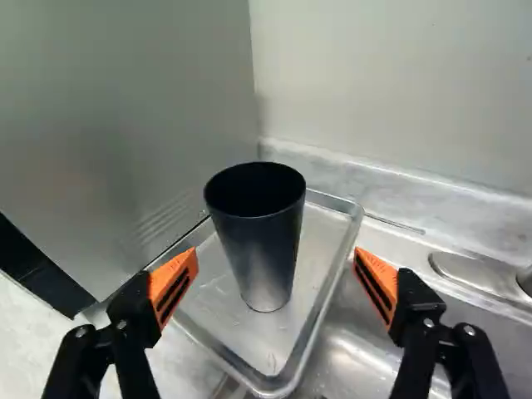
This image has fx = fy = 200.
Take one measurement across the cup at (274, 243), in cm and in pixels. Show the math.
Physical span ≈ 15.7 cm
Edges: (244, 163), (291, 289)
Span in the image = sqrt((291 - 244)^2 + (289 - 163)^2) = 134 px
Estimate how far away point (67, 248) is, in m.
0.179
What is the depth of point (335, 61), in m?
0.316
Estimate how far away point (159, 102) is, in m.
0.210
